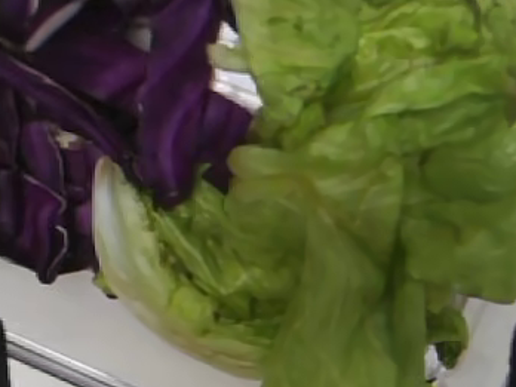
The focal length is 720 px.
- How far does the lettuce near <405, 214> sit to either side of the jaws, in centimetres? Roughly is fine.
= right: 3
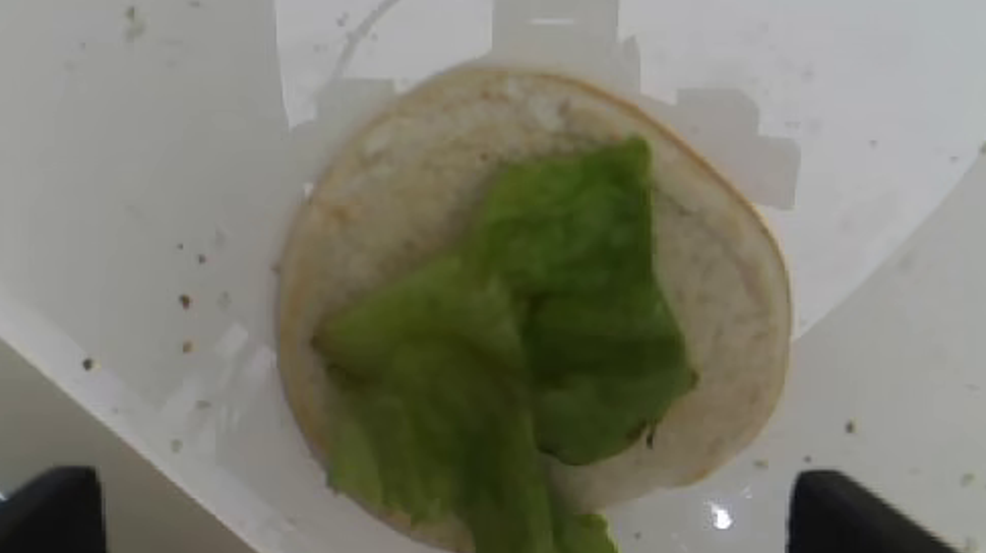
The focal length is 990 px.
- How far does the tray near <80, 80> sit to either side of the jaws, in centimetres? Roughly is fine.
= left: 7
